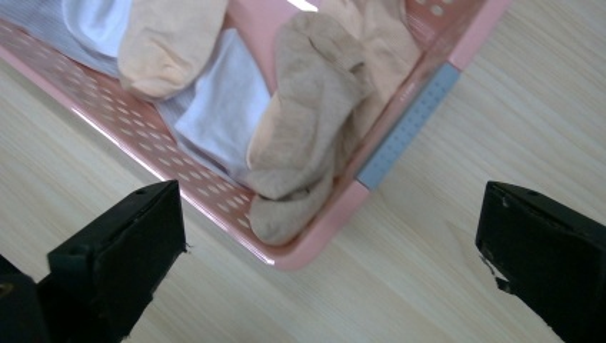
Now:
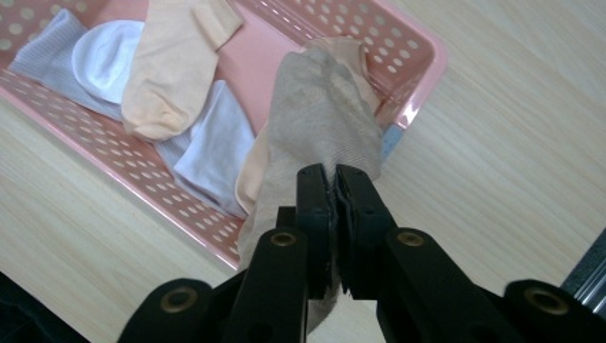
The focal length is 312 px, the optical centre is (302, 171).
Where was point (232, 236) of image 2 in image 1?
[242, 208]
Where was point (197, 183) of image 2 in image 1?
[202, 146]
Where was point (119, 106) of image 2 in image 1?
[116, 60]
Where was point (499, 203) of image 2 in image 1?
[567, 178]
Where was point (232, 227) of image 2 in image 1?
[242, 199]
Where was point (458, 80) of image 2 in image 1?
[517, 27]
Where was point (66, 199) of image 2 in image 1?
[60, 167]
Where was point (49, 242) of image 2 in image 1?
[42, 215]
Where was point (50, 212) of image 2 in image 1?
[43, 182]
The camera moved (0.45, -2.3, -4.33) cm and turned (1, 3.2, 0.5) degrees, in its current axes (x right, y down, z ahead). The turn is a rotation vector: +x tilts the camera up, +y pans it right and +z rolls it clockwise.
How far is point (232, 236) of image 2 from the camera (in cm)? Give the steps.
In image 1: (242, 208)
Lens distortion: small
With the camera's turn undone = (242, 208) rotated by (-1, -3.2, -0.5) degrees = (224, 215)
Parallax in y = 215 - 236 = -21 px
Pixels from centre = 215 - 171 = 44 px
Depth = (focal length * move down - pixels from centre * move ahead) / parallax = (312 * (-2.3) - 44 * (-4.33)) / (-21) = (-717.6 - (-190.52)) / (-21) = -527.08 / (-21) = 25.1 cm
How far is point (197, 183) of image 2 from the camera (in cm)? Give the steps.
In image 1: (202, 146)
Lens distortion: small
With the camera's turn undone = (202, 146) rotated by (-1, -3.2, -0.5) degrees = (182, 152)
Parallax in y = 152 - 183 = -31 px
Pixels from centre = 152 - 171 = -19 px
Depth = (focal length * move down - pixels from centre * move ahead) / parallax = (312 * (-2.3) - (-19) * (-4.33)) / (-31) = (-717.6 - 82.27) / (-31) = -799.87 / (-31) = 25.8 cm
